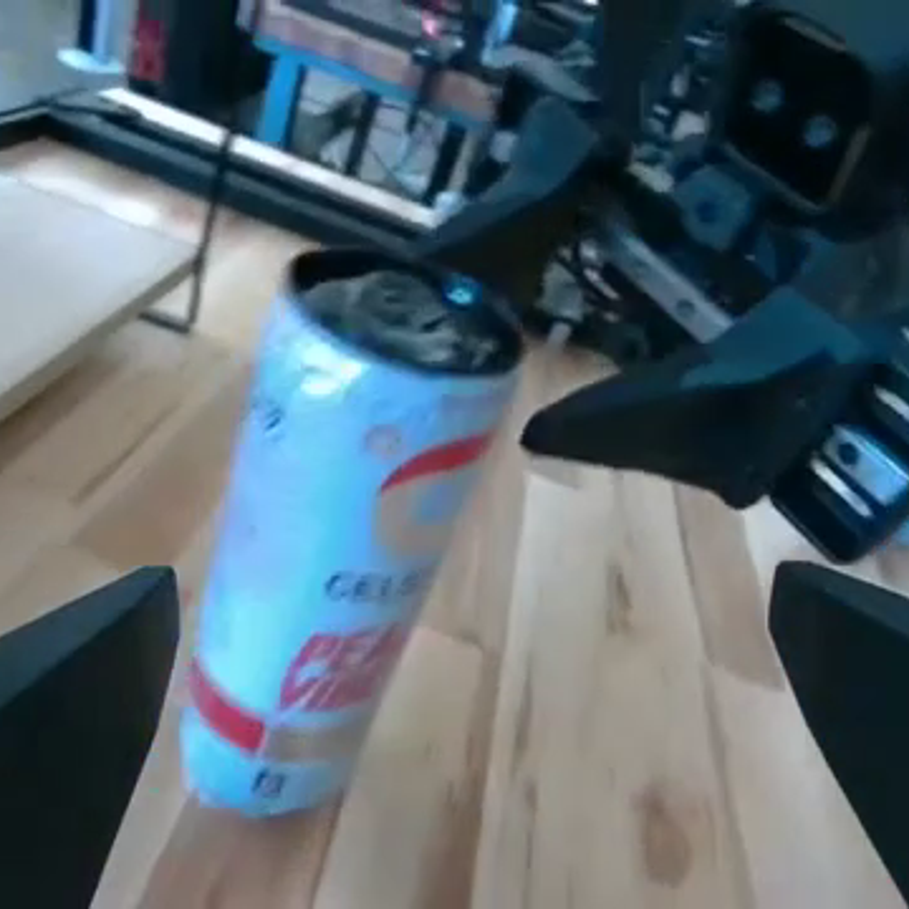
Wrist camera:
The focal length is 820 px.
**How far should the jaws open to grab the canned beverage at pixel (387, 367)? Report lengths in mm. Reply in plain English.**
The breadth of the canned beverage at pixel (387, 367) is about 50 mm.

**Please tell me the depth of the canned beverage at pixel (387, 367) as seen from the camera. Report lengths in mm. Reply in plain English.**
Looking through the camera, the canned beverage at pixel (387, 367) is about 156 mm away.

